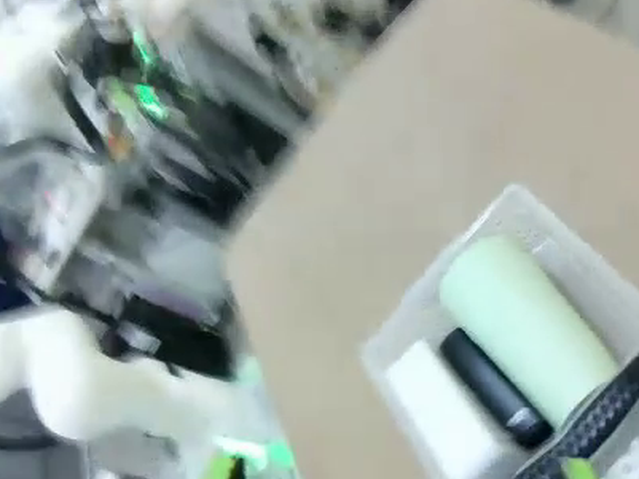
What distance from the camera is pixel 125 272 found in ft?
7.816

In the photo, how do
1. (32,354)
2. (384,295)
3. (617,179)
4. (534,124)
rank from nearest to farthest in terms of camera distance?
(617,179) → (534,124) → (384,295) → (32,354)

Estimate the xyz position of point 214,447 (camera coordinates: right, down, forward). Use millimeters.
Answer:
(-167, 319, 836)

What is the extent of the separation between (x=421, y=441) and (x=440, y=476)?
0.035 m

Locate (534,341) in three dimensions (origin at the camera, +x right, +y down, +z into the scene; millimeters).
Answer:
(158, 73, 394)

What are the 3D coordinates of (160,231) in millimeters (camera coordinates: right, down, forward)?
(-703, -42, 2464)

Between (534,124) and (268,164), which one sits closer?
(534,124)

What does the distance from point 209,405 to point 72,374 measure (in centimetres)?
23.2

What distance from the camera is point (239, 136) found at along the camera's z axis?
7.737 feet

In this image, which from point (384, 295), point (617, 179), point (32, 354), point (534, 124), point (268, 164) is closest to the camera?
point (617, 179)

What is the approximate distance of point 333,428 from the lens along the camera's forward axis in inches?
24.03

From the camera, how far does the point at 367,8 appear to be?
8.974 ft

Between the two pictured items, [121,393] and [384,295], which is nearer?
[384,295]

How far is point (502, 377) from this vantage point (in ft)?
1.381

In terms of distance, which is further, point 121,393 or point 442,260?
point 121,393

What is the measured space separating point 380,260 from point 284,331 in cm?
17.6

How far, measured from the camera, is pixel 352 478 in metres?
0.560

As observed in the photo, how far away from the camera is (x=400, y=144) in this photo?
726mm

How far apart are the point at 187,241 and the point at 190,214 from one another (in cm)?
16.1

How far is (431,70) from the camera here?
2.442 ft

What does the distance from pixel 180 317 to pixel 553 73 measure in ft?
6.815

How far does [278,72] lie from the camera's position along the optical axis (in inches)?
101.32

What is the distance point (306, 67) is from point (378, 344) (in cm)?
204.6
